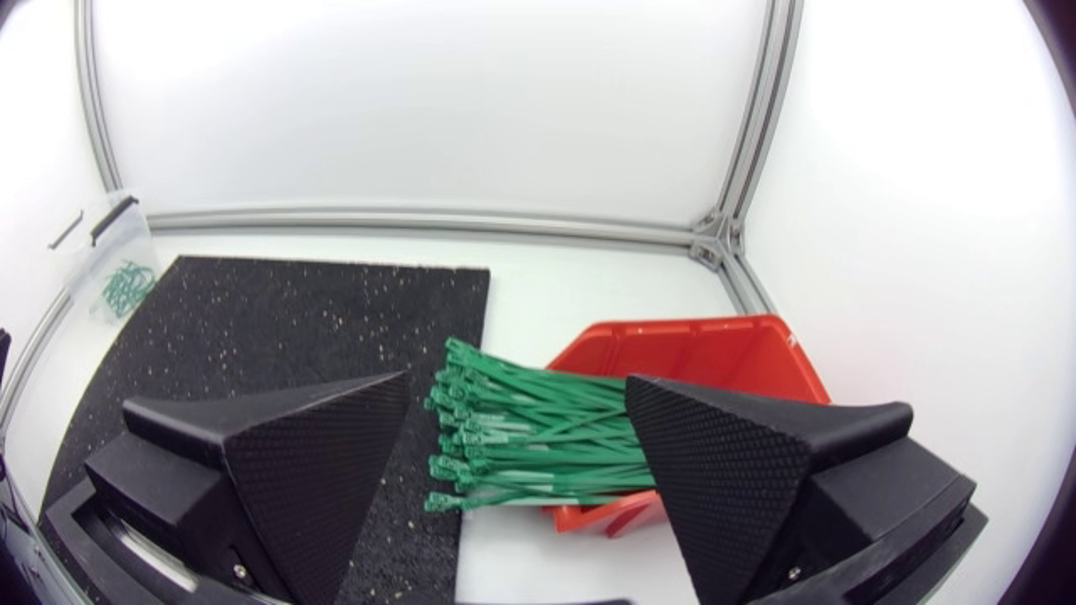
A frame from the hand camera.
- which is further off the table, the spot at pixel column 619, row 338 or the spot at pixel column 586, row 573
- It's the spot at pixel column 619, row 338.
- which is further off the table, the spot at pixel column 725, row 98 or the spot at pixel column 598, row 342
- It's the spot at pixel column 725, row 98.
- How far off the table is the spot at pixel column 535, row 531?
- It's 0 cm up.
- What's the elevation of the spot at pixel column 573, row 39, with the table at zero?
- Its height is 30 cm.
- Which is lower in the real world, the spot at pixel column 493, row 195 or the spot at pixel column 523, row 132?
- The spot at pixel column 493, row 195 is lower.
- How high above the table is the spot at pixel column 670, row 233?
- It's 4 cm up.
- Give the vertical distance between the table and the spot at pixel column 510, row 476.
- It's 8 cm up.
